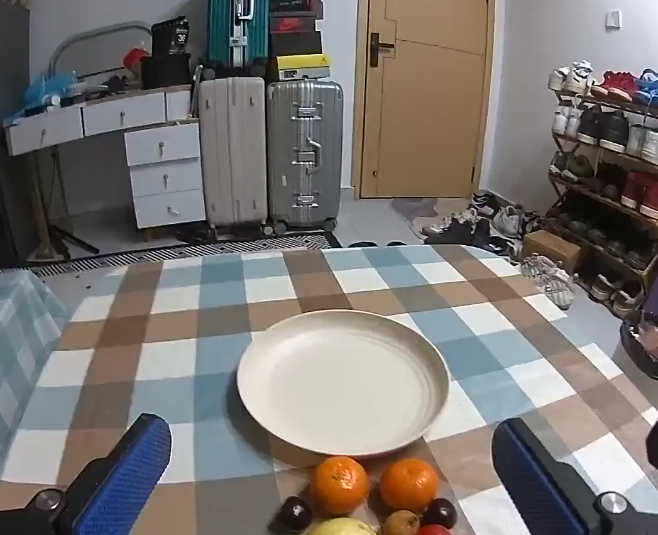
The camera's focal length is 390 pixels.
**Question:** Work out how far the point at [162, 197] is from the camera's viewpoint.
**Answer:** 66.7 inches.

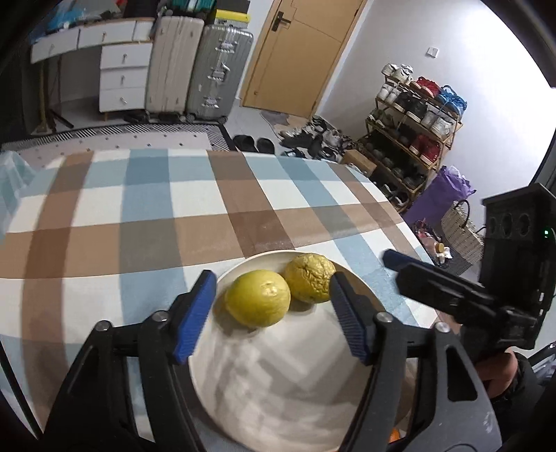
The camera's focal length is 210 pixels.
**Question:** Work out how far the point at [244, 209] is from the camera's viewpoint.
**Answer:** 10.6 inches.

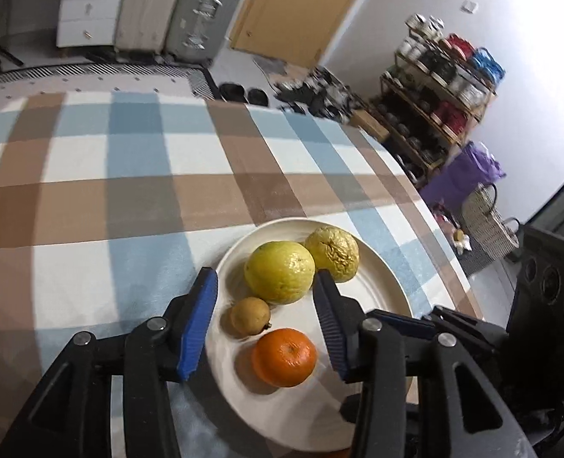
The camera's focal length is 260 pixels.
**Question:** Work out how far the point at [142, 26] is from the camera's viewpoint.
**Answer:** 36.2 inches.

